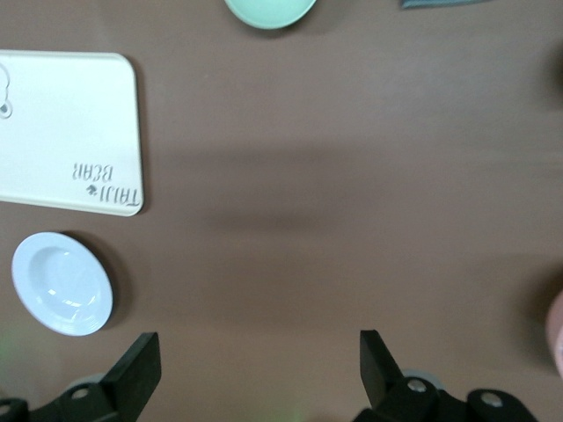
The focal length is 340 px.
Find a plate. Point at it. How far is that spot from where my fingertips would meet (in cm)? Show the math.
Where the fingertips would meet: at (261, 336), depth ≈ 16.4 cm
Plate: at (62, 283), depth ≈ 68.1 cm
Ahead = object depth − fingertip depth = 68.1 − 16.4 = 51.7 cm
Right of the fingertips ≈ -43.7 cm
Down from the fingertips ≈ 8.4 cm
Distance = √(ahead² + right² + down²) = √(51.7² + (-43.7)² + 8.4²) = 68.2 cm
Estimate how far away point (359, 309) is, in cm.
56.5
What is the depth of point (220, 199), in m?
0.56
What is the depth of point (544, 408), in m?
0.54
